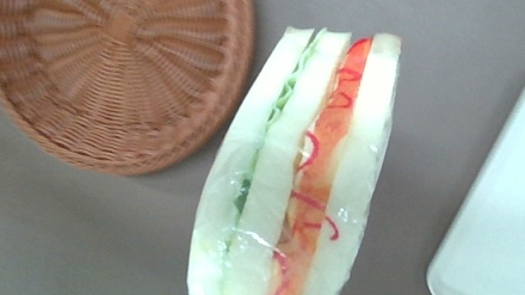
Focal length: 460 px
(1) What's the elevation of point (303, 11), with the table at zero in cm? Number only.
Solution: 0.0
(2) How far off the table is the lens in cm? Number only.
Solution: 48.2
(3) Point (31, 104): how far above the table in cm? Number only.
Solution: 3.8
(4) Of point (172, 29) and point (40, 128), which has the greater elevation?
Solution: point (40, 128)
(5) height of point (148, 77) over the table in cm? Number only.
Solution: 1.6
